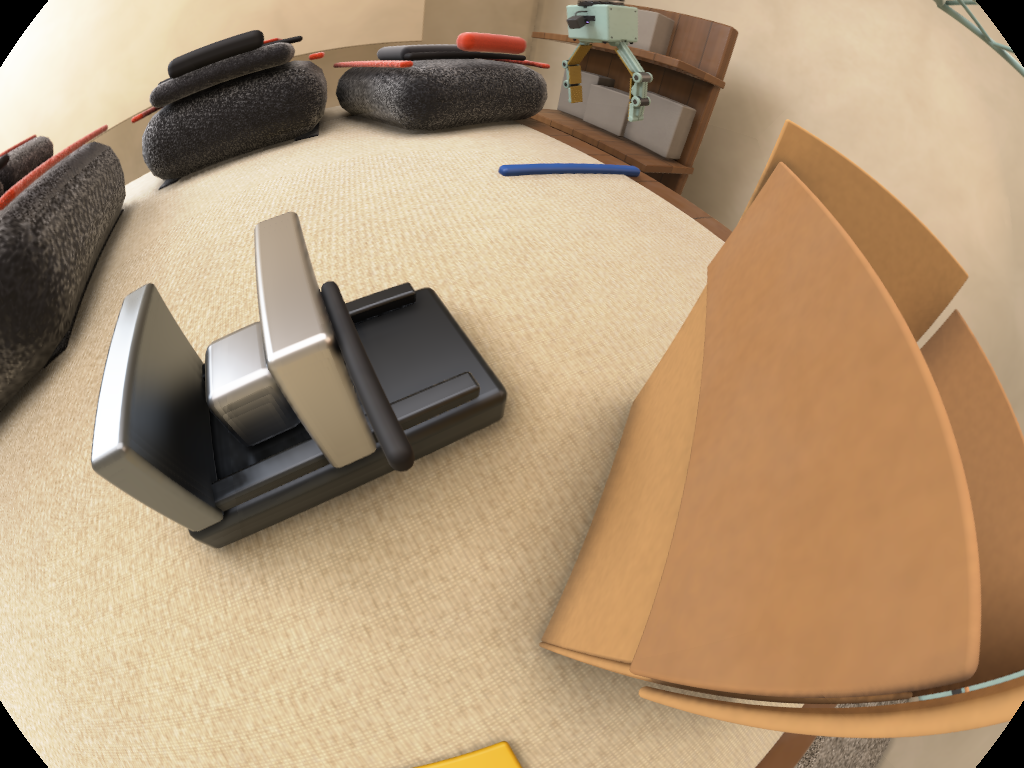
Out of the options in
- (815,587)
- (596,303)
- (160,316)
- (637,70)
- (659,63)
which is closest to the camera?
(815,587)

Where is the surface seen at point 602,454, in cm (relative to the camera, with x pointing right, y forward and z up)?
(6.0, 23.2, -4.7)

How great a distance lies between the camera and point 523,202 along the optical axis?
435 mm

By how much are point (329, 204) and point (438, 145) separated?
0.938 feet

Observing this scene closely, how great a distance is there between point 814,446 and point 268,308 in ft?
0.549

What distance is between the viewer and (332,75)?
1.388 metres

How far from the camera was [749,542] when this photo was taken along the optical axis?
52 mm

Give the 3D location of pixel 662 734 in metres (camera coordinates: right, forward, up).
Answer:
(0.085, 0.123, -0.198)

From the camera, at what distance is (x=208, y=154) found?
0.476m

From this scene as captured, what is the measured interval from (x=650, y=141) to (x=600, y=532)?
1.387m

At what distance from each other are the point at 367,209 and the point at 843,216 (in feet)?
1.508

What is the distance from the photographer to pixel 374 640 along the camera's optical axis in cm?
14.7

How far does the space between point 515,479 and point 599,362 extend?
0.120 m

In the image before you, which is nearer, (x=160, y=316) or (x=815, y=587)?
(x=815, y=587)

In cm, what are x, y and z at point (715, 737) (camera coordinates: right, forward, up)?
(12.3, 11.8, -21.4)

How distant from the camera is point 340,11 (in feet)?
2.857

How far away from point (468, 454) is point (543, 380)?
0.262 feet

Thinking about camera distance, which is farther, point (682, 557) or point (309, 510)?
point (309, 510)

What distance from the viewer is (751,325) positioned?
0.092m

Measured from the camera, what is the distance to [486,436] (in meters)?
0.230

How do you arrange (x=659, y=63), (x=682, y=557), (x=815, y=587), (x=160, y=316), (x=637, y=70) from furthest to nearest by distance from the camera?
(x=659, y=63), (x=637, y=70), (x=160, y=316), (x=682, y=557), (x=815, y=587)

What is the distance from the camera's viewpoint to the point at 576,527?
200 mm
